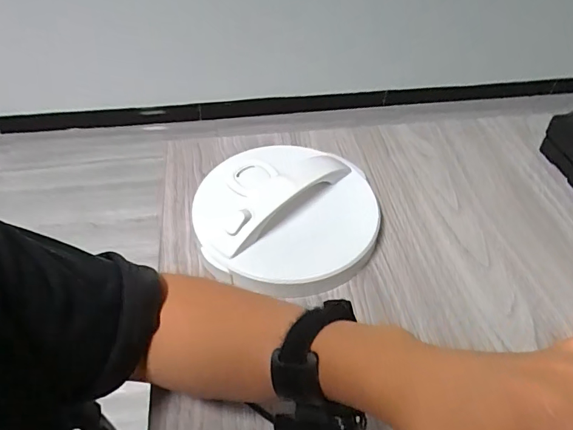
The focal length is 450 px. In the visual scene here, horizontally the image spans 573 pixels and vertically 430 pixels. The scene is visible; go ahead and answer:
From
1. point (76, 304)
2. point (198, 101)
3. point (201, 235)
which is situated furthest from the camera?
point (198, 101)

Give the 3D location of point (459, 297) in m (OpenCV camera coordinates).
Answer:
(0.175, 0.083, 0.460)

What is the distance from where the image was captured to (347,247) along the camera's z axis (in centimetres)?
47.3

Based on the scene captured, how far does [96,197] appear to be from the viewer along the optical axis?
158.8cm

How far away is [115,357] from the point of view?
0.991ft

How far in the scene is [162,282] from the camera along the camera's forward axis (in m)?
0.341

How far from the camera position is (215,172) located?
51.6 cm

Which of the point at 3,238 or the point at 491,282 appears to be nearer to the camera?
the point at 3,238

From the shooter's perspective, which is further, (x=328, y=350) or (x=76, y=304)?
(x=76, y=304)

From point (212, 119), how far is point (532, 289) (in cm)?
165.3

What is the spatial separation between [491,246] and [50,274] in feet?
1.398

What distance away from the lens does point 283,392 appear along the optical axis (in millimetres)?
279

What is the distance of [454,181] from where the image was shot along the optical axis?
1.775ft

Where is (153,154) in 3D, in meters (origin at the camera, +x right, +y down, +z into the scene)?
(-0.526, -0.238, 1.791)

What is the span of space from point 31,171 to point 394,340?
185.0 cm

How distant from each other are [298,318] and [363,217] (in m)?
0.229

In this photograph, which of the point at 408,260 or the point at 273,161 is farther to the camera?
the point at 273,161

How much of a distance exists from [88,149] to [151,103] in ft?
1.036

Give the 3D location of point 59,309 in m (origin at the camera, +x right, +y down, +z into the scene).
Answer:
(-0.140, 0.058, 0.280)

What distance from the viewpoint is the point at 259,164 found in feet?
1.734

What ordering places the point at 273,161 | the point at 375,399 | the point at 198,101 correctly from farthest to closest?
the point at 198,101 > the point at 273,161 > the point at 375,399

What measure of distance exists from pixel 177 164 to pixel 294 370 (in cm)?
39.4

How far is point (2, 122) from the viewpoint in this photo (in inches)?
76.13
